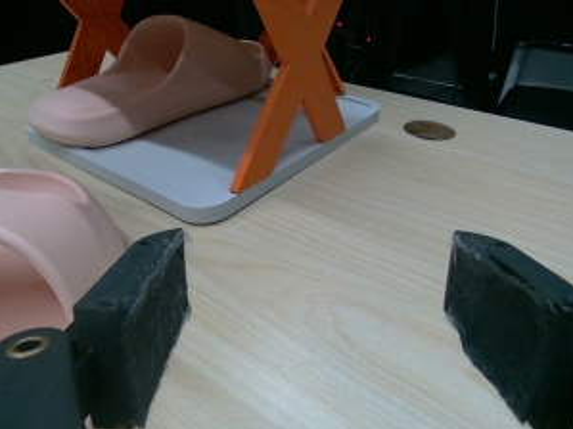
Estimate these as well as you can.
### Suppose you stand behind the camera facing the same way. Which shoulder, left or right, is the grey base plate @ (173, 167) closer to?
[A] right
[B] left
B

### Which side should I shove the grey base plate @ (173, 167) from, left or right, so it slides out of the frame across the more distant side edge?
[A] left
[B] right
A

